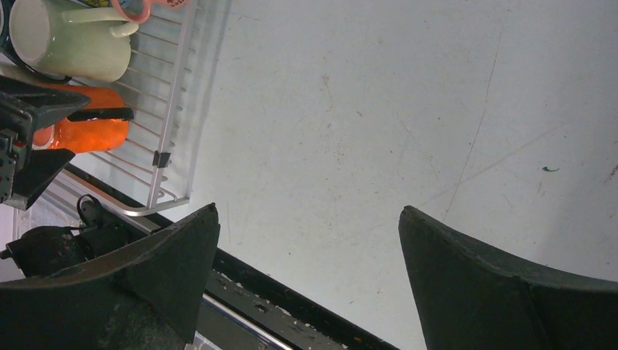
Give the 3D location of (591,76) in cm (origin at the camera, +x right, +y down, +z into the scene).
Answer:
(24.0, -8.5, 26.6)

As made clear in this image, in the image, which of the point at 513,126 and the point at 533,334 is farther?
the point at 513,126

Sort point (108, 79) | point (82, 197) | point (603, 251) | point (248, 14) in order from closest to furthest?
point (603, 251) < point (248, 14) < point (108, 79) < point (82, 197)

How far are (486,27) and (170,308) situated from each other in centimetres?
33.5

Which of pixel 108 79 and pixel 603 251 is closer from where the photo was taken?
pixel 603 251

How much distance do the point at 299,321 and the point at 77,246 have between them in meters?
0.33

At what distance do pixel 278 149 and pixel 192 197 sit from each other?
6.40 inches

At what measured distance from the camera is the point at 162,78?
442 mm

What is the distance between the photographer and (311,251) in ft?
1.30

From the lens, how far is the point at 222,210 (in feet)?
1.45

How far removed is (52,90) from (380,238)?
0.36m

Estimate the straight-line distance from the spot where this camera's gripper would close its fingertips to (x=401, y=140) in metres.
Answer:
0.22

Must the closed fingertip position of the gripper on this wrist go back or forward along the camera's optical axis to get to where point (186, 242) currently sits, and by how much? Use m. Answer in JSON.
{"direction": "back", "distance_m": 0.041}

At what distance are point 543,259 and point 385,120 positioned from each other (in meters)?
0.20

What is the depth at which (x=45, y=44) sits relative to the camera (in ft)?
1.09

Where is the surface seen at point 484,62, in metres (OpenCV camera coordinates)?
(0.163, -0.107, 0.295)

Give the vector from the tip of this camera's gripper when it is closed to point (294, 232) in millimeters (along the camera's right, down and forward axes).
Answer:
(-20, 57, 252)

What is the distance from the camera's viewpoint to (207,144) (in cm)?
43.4

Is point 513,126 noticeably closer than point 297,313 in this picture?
Yes

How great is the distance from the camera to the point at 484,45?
0.960 ft

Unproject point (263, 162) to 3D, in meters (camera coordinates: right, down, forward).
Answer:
(-0.062, -0.017, 0.404)

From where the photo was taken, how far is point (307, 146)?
37.7 centimetres

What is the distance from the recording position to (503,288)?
2.72 inches

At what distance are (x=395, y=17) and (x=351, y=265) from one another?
278 mm

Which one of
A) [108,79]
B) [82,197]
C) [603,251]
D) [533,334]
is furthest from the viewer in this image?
[82,197]

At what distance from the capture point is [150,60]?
1.461ft

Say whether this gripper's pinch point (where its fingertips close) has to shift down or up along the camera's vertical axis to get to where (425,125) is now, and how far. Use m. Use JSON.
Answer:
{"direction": "up", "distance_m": 0.068}
